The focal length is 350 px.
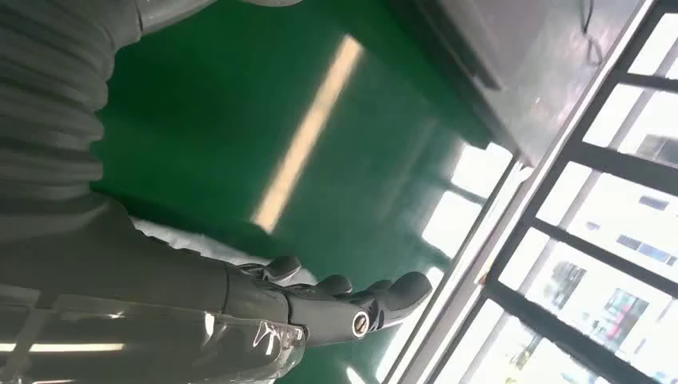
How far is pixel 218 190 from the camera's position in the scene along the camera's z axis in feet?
1.043
